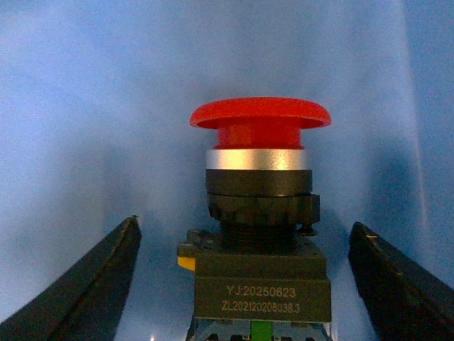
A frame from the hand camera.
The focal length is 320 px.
Relative to the gripper's fingertips, the red-capped button near (260, 195) is positioned 0.5 centimetres to the right, 1.6 centimetres up and 0.8 centimetres back.
